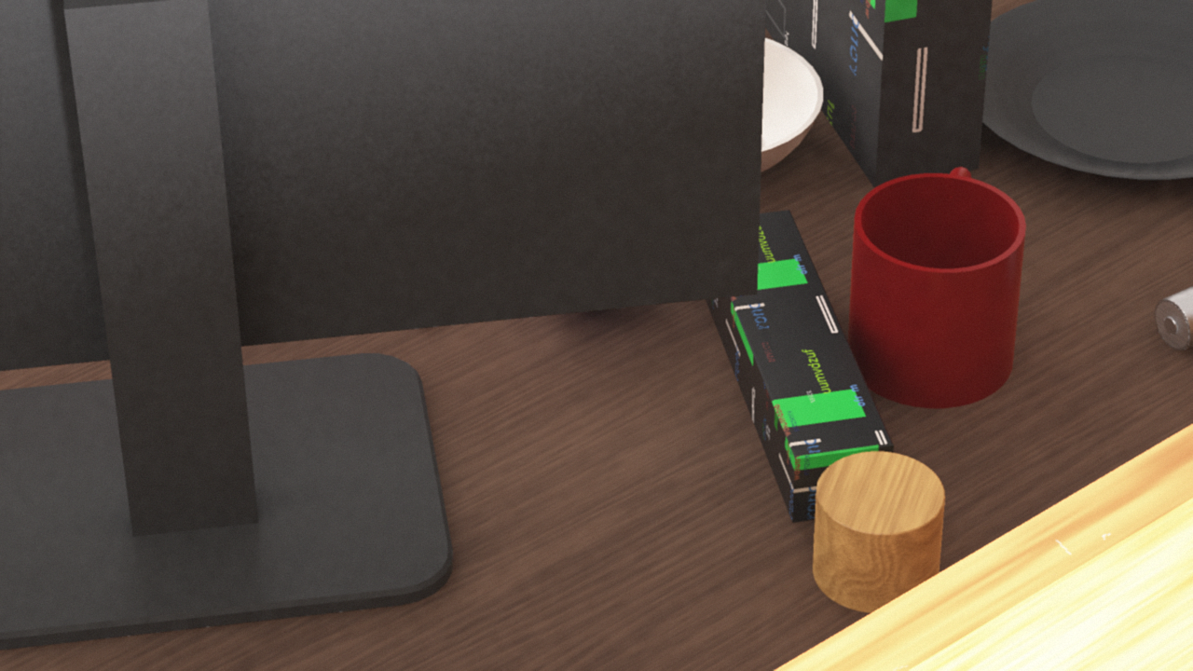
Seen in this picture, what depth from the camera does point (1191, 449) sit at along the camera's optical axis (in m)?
0.797

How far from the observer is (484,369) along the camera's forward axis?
1476 millimetres

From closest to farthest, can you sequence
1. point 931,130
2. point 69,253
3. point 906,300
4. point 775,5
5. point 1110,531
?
point 1110,531 → point 69,253 → point 906,300 → point 931,130 → point 775,5

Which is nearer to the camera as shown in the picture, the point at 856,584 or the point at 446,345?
the point at 856,584

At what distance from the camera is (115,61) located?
122.0 cm

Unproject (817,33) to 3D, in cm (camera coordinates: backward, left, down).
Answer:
(-162.8, -11.5, -15.8)

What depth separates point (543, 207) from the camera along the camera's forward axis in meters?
1.328

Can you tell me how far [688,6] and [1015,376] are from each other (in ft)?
0.959

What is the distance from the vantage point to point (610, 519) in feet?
4.560

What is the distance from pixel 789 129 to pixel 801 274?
0.160m

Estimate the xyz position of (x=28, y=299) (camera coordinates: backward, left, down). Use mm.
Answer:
(-1315, 239, -15)

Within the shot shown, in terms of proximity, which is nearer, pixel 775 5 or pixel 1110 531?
pixel 1110 531

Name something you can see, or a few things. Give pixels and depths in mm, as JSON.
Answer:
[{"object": "cylinder", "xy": [876, 528], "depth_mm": 1314}, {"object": "mug", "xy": [930, 310], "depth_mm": 1416}]

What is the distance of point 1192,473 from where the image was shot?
0.789 metres

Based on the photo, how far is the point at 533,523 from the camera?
1.388 metres

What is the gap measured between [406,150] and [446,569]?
18.7cm

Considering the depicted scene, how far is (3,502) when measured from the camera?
4.549 ft

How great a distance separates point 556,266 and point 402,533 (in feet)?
0.448
